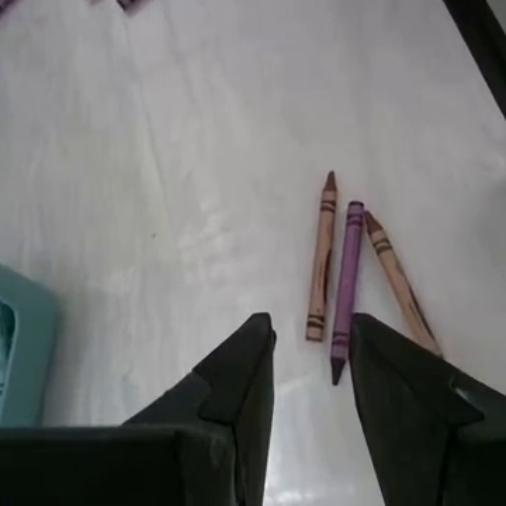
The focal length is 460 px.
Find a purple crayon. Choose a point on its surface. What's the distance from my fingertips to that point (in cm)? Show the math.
Where the fingertips would meet: at (310, 337), depth ≈ 11.0 cm
Purple crayon: at (356, 208), depth ≈ 24.1 cm
Forward = object depth - fingertip depth = 24.1 - 11.0 = 13.1 cm
Right of the fingertips ≈ 3.6 cm
Down from the fingertips ≈ -4.5 cm
Distance = √(forward² + right² + down²) = √(13.1² + 3.6² + (-4.5)²) = 14.3 cm
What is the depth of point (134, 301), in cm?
27.0
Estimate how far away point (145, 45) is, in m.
0.335
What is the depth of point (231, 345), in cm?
8.7
